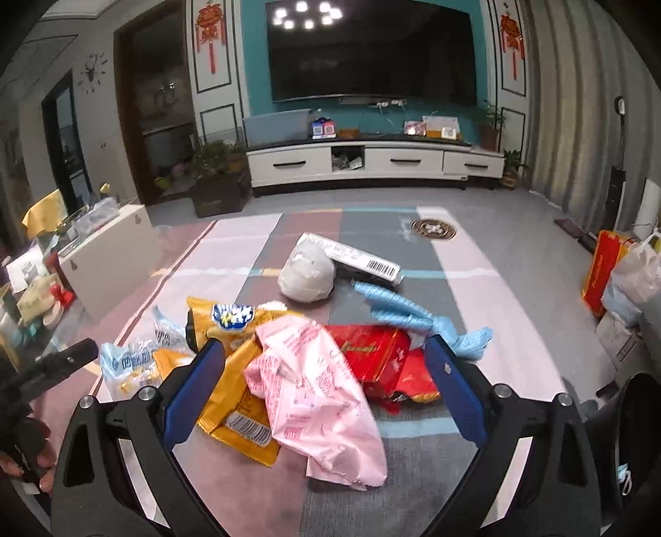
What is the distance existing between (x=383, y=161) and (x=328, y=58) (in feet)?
3.13

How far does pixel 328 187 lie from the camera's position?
1858 millimetres

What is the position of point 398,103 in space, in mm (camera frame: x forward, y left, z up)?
(1664, -564, 1312)

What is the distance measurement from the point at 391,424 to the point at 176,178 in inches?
142.35

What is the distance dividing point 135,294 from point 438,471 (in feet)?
1.53

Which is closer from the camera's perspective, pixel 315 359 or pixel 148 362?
pixel 315 359

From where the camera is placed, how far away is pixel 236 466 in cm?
15.0

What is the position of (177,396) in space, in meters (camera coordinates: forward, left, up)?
(0.064, 0.048, -0.041)

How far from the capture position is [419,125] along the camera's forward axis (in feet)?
5.74

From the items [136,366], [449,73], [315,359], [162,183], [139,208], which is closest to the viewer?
[315,359]

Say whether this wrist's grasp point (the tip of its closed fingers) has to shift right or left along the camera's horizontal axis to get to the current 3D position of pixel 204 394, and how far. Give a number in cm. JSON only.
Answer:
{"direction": "left", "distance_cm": 4.9}

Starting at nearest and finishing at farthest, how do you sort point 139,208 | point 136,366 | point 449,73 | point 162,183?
point 136,366 → point 139,208 → point 449,73 → point 162,183

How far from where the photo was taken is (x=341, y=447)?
11.6 centimetres

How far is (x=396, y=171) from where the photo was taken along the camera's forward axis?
173.9cm

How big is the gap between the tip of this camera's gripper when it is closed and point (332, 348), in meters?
0.04

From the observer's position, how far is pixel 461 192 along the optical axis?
5.722 ft

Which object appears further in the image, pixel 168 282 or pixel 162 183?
pixel 162 183

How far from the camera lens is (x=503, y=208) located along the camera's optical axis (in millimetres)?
1510

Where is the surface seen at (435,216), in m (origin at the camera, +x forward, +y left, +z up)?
(0.473, -0.216, 0.104)

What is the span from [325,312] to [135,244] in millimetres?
335

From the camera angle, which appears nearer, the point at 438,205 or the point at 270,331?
the point at 270,331

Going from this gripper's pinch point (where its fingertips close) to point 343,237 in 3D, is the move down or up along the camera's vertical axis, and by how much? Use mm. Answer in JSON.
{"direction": "up", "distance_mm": 88}

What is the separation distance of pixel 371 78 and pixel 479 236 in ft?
4.65

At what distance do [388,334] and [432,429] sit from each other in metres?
0.09

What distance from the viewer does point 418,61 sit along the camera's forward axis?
1417 millimetres

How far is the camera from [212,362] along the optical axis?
93 millimetres

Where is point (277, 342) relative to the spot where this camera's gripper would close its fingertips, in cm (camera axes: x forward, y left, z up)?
(3.2, 3.4, -1.2)
